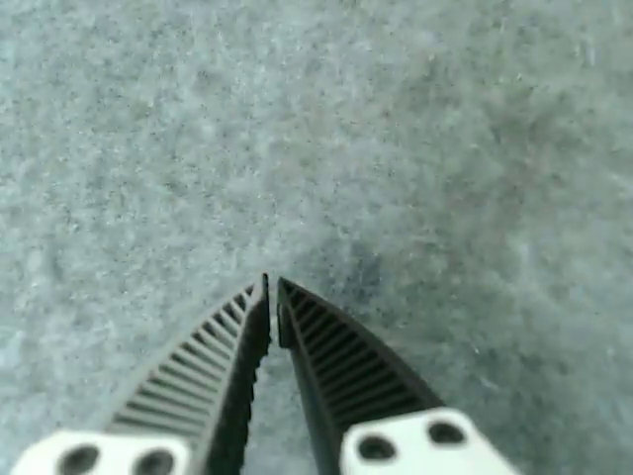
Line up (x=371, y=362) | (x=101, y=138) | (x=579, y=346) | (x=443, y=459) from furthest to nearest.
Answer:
(x=101, y=138) > (x=579, y=346) > (x=371, y=362) > (x=443, y=459)

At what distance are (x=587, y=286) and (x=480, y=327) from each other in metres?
0.038

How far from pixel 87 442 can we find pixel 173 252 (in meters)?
0.089

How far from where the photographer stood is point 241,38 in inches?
6.67

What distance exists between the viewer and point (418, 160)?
157 millimetres

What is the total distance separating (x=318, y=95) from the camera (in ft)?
0.536

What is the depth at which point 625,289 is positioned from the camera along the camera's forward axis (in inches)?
5.72

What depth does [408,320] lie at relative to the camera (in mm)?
146

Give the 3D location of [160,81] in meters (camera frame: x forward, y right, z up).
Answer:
(0.168, -0.058, 0.058)

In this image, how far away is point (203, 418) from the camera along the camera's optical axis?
0.266ft

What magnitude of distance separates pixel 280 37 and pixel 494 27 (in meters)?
0.079

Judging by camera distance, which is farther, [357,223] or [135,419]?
[357,223]

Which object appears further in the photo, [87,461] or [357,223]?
[357,223]

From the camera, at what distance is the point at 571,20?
0.165 meters

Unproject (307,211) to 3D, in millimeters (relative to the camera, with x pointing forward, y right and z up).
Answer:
(155, -3, 9)

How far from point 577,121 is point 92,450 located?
17.1 cm

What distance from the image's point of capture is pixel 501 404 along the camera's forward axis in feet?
0.459

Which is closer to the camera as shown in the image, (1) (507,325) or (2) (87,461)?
(2) (87,461)

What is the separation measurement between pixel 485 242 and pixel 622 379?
0.194ft

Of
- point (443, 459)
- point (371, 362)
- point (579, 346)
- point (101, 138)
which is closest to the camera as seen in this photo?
point (443, 459)

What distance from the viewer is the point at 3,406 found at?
5.76 inches

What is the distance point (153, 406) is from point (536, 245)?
0.126m

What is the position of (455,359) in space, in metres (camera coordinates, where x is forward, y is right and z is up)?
(0.143, 0.045, -0.039)
